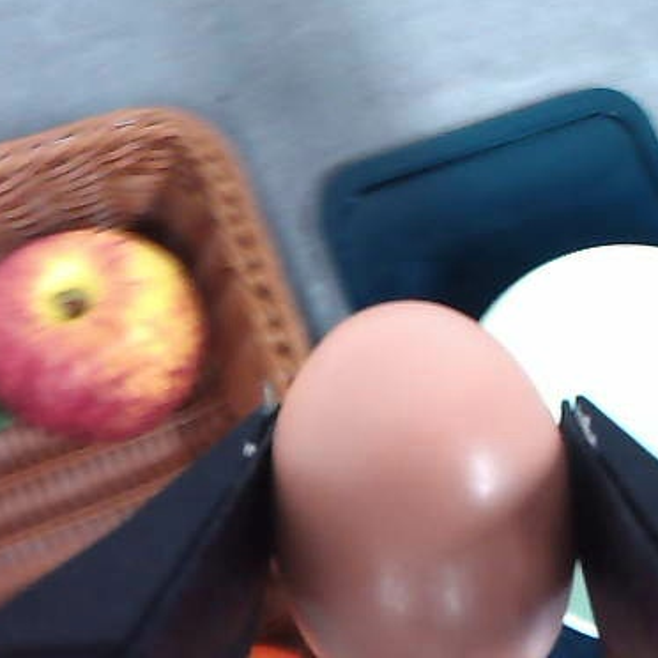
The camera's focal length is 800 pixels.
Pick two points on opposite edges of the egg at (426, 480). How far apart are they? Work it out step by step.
Physical size ≈ 3.9 cm
Opposite edges: (275, 480), (566, 480)
Size in the image = 566 − 275 = 291 px
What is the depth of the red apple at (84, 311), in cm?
26.7
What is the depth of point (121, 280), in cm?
26.3
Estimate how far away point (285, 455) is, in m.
0.106
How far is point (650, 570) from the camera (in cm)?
8.6
